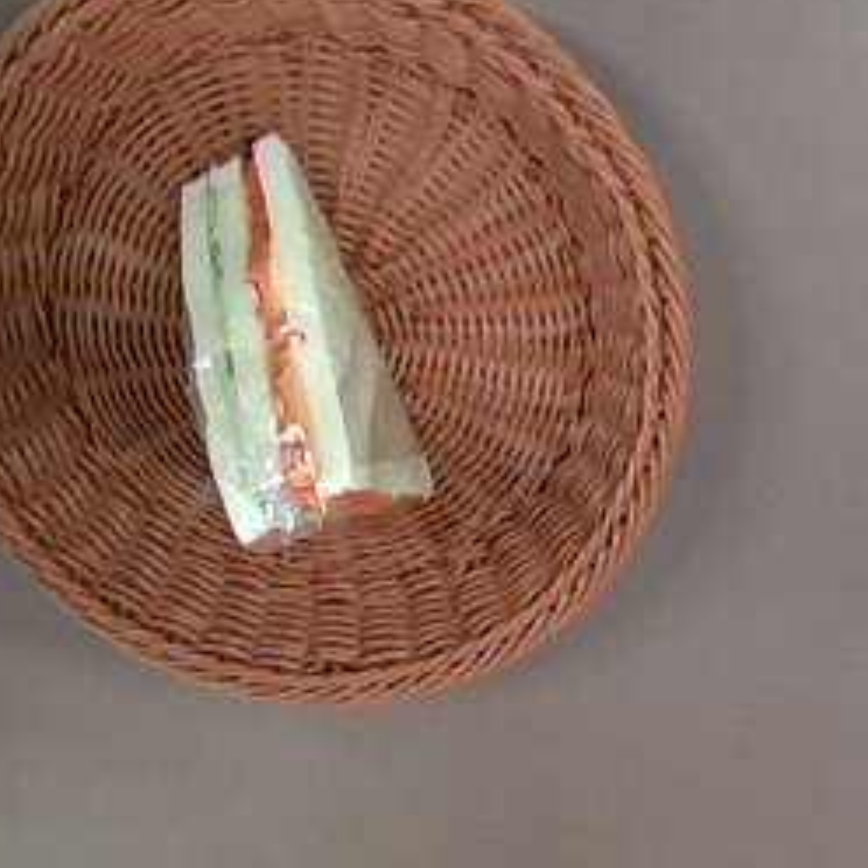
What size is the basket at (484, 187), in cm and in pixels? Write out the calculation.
Physical size ~ 28.9 cm
Opposite edges: (14, 27), (585, 599)
Apparent size = sqrt((585 - 14)**2 + (599 - 27)**2) = 808 px
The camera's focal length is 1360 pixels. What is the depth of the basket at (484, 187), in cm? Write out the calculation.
Distance = focal length * physical size / apparent size = 1360 * 28.9 / 808 = 48.6 cm
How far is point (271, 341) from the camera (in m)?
0.47
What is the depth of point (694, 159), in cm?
52.3
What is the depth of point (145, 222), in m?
0.53
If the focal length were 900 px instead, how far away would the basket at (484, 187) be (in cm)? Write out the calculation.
Distance = focal length * physical size / apparent size = 900 * 28.9 / 808 = 32.2 cm
